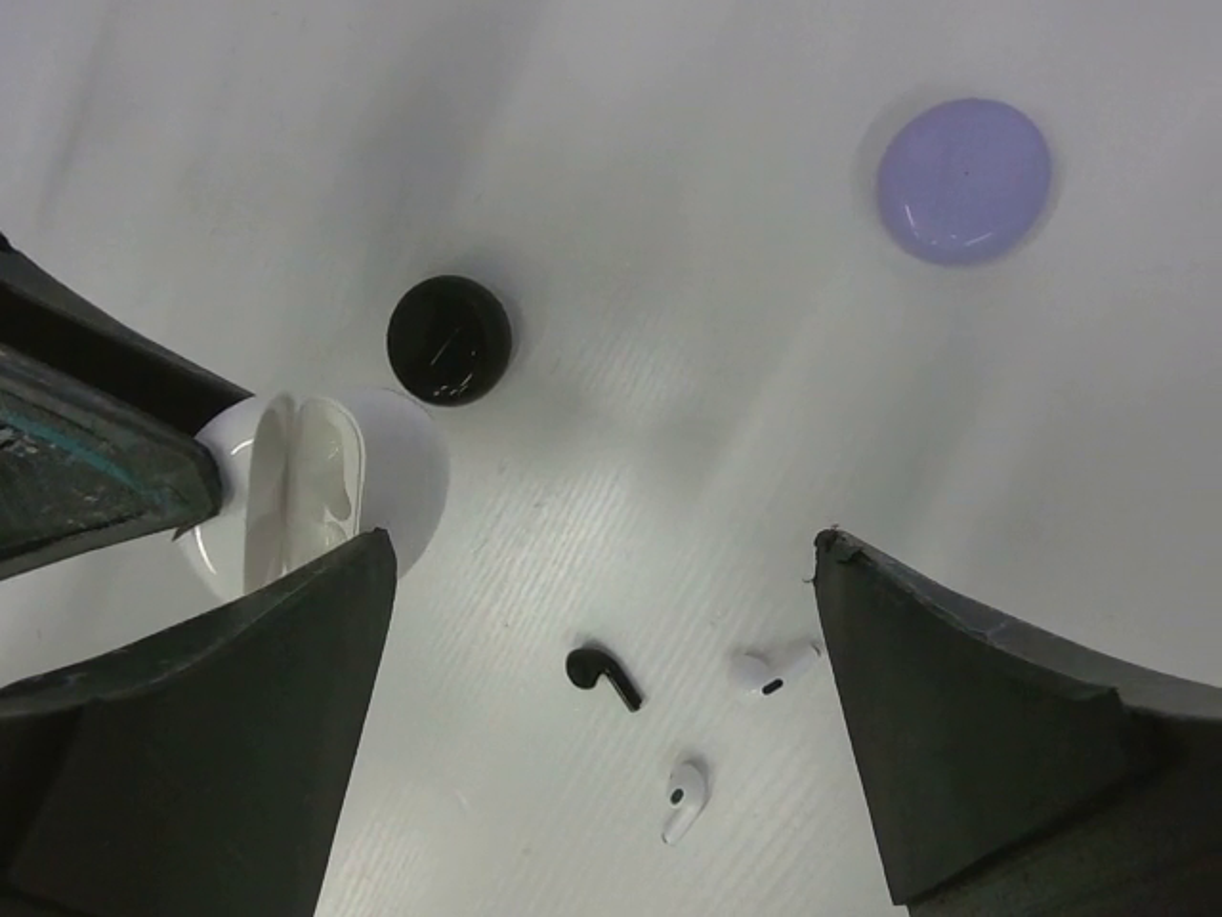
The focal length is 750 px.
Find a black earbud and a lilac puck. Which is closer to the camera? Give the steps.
Black earbud: pixel (587, 663), depth ≈ 27.5 cm
Lilac puck: pixel (965, 172), depth ≈ 22.0 cm
Depths: 22.0 < 27.5
Answer: lilac puck
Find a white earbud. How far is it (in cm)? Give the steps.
Pixel: (690, 788)
Opposite edges: (682, 837), (691, 761)
Size in pixels = √((691 − 682)² + (837 − 761)²) = 77 px
True size ≈ 2.9 cm
Distance = focal length × true size / size in pixels = 750 × 2.9 / 77 = 28.2 cm
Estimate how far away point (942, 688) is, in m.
0.09
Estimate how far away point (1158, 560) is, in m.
0.23
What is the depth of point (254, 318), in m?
0.32
